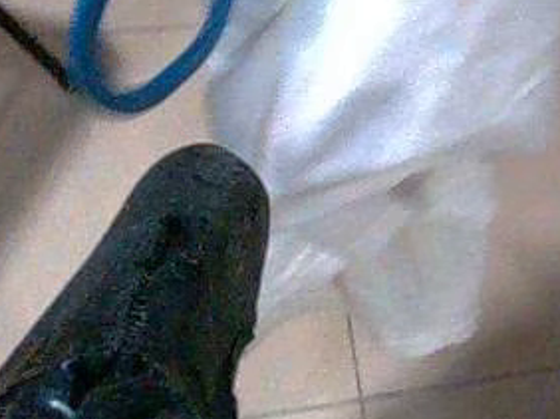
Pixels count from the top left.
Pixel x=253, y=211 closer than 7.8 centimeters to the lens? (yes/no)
no

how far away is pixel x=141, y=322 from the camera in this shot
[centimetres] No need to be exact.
7 centimeters

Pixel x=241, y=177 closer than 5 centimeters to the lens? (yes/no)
no

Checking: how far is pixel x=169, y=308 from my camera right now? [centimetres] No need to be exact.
7 centimeters

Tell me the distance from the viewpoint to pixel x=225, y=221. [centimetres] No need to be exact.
9 centimeters

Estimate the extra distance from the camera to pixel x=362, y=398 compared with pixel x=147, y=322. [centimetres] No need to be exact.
83 centimeters

